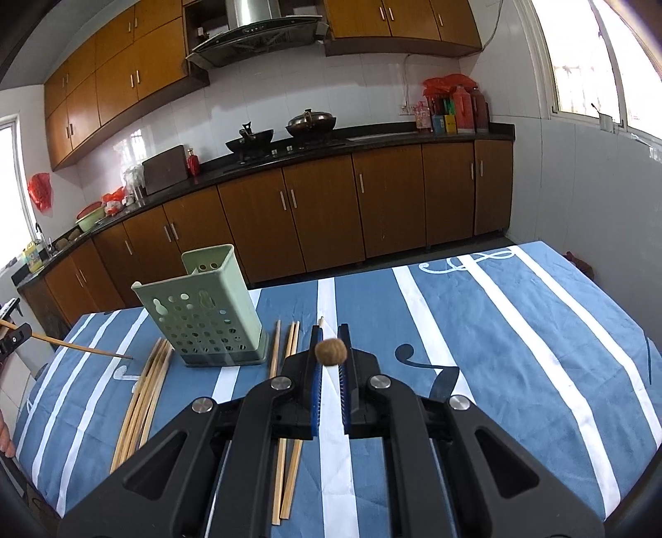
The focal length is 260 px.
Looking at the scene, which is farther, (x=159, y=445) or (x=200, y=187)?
(x=200, y=187)

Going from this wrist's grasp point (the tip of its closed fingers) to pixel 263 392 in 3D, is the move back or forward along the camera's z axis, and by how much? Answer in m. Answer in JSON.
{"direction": "back", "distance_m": 0.057}

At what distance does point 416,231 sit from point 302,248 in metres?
0.712

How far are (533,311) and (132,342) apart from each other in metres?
0.671

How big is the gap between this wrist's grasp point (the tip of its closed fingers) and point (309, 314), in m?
0.244

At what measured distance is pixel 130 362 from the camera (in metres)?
0.312

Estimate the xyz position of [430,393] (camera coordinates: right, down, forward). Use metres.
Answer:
(0.102, 0.127, 0.224)

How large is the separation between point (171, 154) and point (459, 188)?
204.9 cm

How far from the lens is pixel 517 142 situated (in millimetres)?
1211

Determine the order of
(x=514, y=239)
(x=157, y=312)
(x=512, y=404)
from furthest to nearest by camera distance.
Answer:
(x=514, y=239) → (x=157, y=312) → (x=512, y=404)

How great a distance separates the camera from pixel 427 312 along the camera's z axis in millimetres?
332

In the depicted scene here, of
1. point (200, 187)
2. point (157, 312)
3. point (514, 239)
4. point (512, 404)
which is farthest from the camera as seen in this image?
point (514, 239)

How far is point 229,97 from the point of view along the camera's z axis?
1.445 m

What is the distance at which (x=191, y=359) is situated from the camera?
0.298m

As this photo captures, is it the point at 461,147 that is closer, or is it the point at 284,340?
the point at 284,340

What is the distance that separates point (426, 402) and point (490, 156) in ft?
5.746

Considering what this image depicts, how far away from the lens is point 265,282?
1.595 m

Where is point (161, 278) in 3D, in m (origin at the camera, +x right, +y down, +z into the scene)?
(-1.150, 0.068, 1.469)

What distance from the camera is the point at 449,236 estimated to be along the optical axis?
1568mm

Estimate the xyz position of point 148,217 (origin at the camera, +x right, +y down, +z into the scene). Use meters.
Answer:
(-1.115, -0.314, 1.255)

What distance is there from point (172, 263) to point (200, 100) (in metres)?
1.219

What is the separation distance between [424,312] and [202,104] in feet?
6.586

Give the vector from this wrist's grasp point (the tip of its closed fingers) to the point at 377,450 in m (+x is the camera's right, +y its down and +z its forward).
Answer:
(0.040, 0.127, 0.055)

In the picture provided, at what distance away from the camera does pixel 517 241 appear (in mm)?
1508

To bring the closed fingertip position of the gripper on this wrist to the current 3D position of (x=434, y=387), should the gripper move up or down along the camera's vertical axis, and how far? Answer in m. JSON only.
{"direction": "down", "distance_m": 0.087}

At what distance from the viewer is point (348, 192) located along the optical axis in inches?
53.48

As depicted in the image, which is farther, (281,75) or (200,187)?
(281,75)
